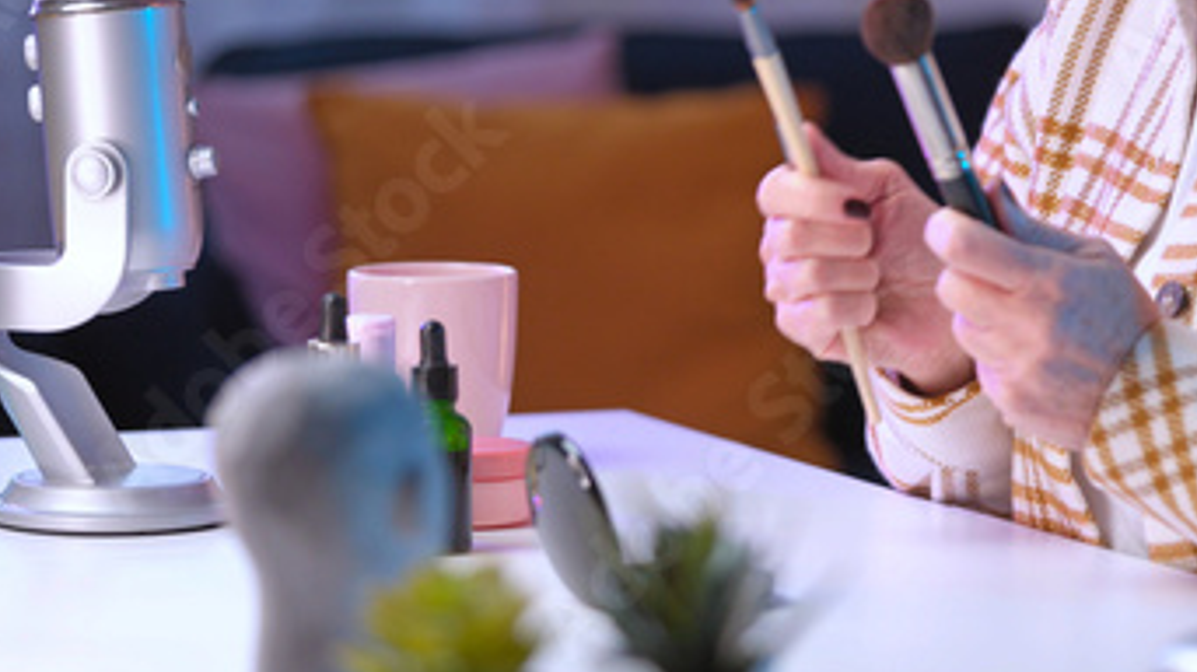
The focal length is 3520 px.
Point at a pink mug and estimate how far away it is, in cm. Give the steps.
Pixel: (463, 323)
Endpoints: (383, 264), (509, 383)
Span in the image = sqrt((509 - 383)^2 + (383 - 264)^2) = 173 px
True span ≈ 8.2 cm
Distance = focal length * true span / span in the image = 3520 * 8.2 / 173 = 166.8 cm
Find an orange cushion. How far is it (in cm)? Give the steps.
Pixel: (593, 243)
Endpoints: (316, 92), (813, 369)
Span in the image = sqrt((813 - 316)^2 + (369 - 92)^2) = 569 px
True span ≈ 43.1 cm
Distance = focal length * true span / span in the image = 3520 * 43.1 / 569 = 266.6 cm
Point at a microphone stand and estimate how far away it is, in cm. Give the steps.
Pixel: (61, 390)
Endpoints: (68, 159), (96, 533)
Span in the image = sqrt((96 - 68)^2 + (533 - 159)^2) = 375 px
True span ≈ 16.7 cm
Distance = focal length * true span / span in the image = 3520 * 16.7 / 375 = 156.8 cm
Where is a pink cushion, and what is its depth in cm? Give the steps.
Pixel: (295, 155)
Endpoints: (208, 232), (610, 33)
Span in the image = sqrt((610 - 208)^2 + (232 - 33)^2) = 449 px
True span ≈ 34.0 cm
Distance = focal length * true span / span in the image = 3520 * 34.0 / 449 = 266.5 cm
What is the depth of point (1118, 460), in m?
1.488
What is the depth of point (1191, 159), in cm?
166.7
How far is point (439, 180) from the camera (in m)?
2.642
